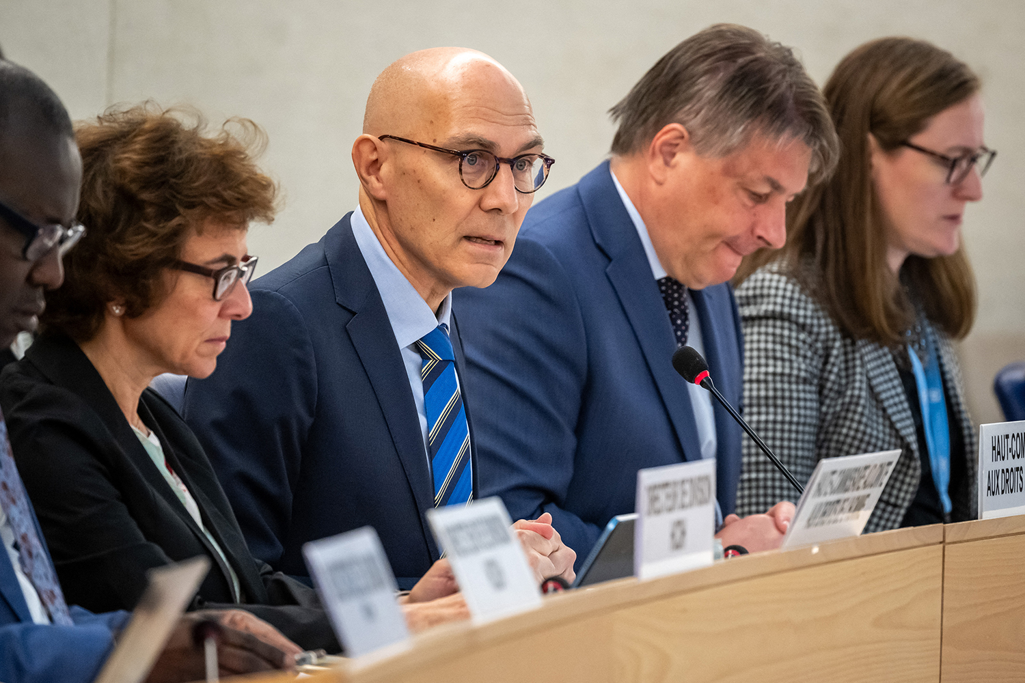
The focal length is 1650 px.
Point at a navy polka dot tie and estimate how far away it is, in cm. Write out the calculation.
Pixel: (676, 307)
Opposite edges: (668, 276), (685, 344)
Span in the image = sqrt((685 - 668)^2 + (344 - 276)^2) = 70 px
Real span ≈ 7.8 cm
Depth = focal length * real span / span in the image = 1650 * 7.8 / 70 = 183.9 cm
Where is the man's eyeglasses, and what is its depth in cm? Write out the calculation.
Pixel: (488, 166)
Opposite edges: (379, 137), (547, 178)
Span in the image = sqrt((547 - 379)^2 + (178 - 137)^2) = 173 px
Real span ≈ 16.3 cm
Depth = focal length * real span / span in the image = 1650 * 16.3 / 173 = 155.5 cm
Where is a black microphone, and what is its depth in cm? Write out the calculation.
Pixel: (702, 379)
Opposite edges: (676, 349), (803, 492)
Span in the image = sqrt((803 - 676)^2 + (492 - 349)^2) = 191 px
Real span ≈ 18.3 cm
Depth = focal length * real span / span in the image = 1650 * 18.3 / 191 = 158.1 cm
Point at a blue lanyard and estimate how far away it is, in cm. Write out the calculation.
Pixel: (934, 416)
Opposite edges: (924, 331), (946, 513)
Span in the image = sqrt((946 - 924)^2 + (513 - 331)^2) = 183 px
Real span ≈ 23.3 cm
Depth = focal length * real span / span in the image = 1650 * 23.3 / 183 = 210.1 cm
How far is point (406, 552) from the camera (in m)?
1.489
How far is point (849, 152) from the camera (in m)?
2.139
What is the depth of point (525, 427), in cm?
167.6
